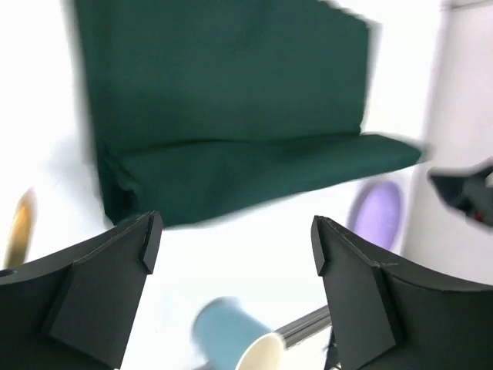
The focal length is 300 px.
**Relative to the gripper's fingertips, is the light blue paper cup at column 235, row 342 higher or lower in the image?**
In the image, the light blue paper cup at column 235, row 342 appears lower than the gripper's fingertips.

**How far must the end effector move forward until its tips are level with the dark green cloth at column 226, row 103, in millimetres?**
About 229 millimetres.

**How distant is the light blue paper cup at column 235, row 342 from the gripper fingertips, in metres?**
Looks like 0.254 metres.

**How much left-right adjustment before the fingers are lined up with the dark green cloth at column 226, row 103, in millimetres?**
Just about 20 millimetres left.

